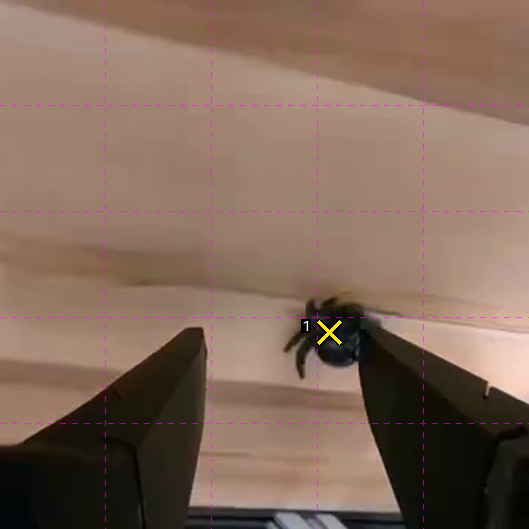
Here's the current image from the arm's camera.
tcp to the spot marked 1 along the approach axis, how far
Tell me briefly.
Close to 5 mm.
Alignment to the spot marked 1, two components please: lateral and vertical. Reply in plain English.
10 mm to the right and 0 mm up, then it's aligned.
